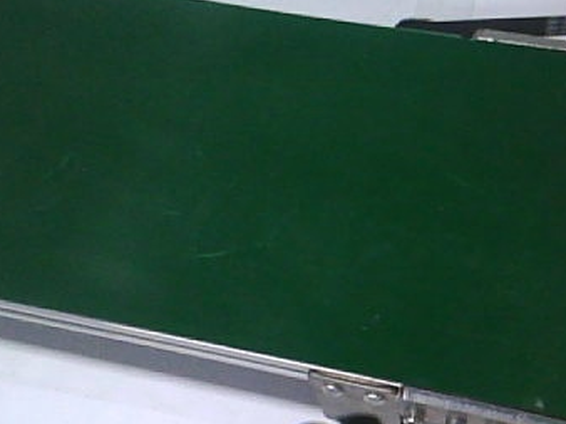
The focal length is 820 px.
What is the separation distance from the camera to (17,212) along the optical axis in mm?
337

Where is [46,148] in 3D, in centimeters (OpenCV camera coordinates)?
(-9.7, -2.6, 34.8)

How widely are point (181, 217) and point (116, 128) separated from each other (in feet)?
0.17

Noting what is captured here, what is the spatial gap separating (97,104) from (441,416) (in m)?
0.19

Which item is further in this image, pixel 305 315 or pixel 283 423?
pixel 283 423

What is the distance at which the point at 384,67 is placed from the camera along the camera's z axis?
0.34m

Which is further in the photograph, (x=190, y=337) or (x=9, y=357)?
(x=9, y=357)

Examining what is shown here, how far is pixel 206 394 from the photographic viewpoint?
366 mm

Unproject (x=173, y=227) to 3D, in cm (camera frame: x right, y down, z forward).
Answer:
(-4.2, 0.6, 32.3)

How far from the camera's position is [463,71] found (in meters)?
0.33

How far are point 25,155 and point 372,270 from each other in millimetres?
152

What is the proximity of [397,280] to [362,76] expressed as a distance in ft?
0.30

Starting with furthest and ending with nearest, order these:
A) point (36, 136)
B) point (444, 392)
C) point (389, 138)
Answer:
point (36, 136)
point (389, 138)
point (444, 392)

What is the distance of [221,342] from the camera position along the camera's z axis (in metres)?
0.30

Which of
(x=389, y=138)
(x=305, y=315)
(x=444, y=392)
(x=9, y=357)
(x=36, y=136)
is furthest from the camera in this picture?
(x=9, y=357)

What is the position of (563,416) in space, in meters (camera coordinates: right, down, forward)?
(0.094, 0.068, 0.266)

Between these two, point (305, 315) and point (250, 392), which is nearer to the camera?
point (305, 315)

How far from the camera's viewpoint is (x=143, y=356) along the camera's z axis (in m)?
0.37

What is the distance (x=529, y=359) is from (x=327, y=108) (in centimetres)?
12.8

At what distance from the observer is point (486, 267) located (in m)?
0.29

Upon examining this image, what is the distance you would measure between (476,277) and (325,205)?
0.06 metres

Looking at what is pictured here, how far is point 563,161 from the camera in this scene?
307 millimetres

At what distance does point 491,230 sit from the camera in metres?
0.30
